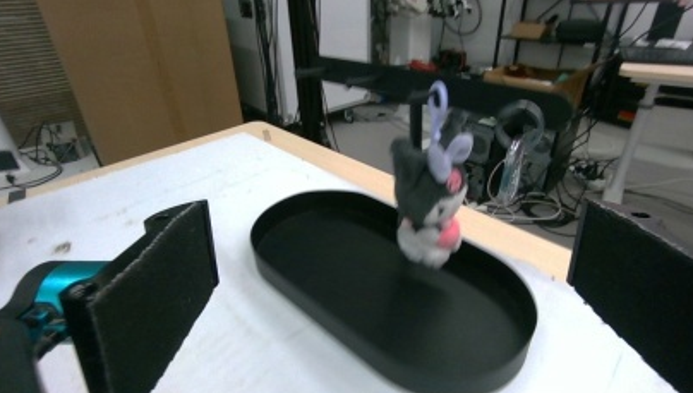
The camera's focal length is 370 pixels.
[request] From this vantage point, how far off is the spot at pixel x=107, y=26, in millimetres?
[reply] 1641 millimetres or so.
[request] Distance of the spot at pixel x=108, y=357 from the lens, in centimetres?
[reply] Close to 5.6 centimetres.
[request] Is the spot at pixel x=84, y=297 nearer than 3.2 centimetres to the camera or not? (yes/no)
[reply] No.
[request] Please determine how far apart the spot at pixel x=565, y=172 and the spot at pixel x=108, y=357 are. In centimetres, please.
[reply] approx 211.3 centimetres
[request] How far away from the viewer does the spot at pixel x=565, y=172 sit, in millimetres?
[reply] It's about 1838 millimetres away.
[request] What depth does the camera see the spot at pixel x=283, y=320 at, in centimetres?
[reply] About 33.2 centimetres.
